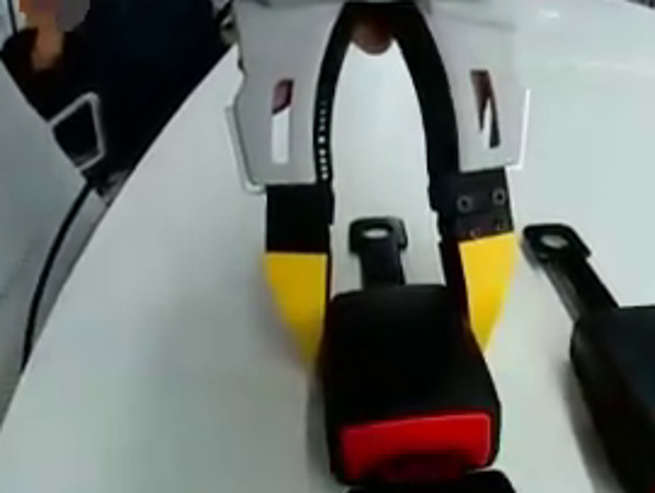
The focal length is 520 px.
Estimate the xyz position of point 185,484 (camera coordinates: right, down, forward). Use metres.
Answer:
(-0.052, 0.078, 0.160)

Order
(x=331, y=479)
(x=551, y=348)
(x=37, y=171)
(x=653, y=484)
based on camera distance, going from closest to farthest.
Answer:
(x=653, y=484) < (x=331, y=479) < (x=551, y=348) < (x=37, y=171)

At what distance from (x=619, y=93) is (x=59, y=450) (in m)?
0.548

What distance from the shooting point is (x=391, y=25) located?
0.178 meters

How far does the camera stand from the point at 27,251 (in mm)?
284

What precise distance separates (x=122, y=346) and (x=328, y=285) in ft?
0.367

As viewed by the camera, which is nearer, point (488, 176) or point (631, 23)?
point (488, 176)

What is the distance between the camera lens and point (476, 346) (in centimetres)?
16.1

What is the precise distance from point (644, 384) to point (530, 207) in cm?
16.3

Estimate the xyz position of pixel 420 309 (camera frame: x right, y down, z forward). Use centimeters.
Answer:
(3.2, 2.2, 17.6)

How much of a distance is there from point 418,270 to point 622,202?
149 mm

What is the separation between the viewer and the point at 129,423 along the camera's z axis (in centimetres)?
18.6

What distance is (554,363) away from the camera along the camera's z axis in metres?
0.184

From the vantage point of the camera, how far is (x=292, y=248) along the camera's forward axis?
0.173 m

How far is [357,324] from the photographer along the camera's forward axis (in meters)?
0.173

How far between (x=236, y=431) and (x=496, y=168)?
131mm

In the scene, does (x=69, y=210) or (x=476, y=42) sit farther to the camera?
(x=69, y=210)

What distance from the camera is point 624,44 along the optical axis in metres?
0.650

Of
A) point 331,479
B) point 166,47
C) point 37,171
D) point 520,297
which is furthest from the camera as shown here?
point 166,47

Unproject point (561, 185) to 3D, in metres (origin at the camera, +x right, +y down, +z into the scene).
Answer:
(0.144, -0.043, 0.301)

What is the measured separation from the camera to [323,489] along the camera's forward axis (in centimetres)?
15.2

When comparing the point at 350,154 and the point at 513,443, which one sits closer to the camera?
the point at 513,443

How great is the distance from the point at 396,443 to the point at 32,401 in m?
0.173
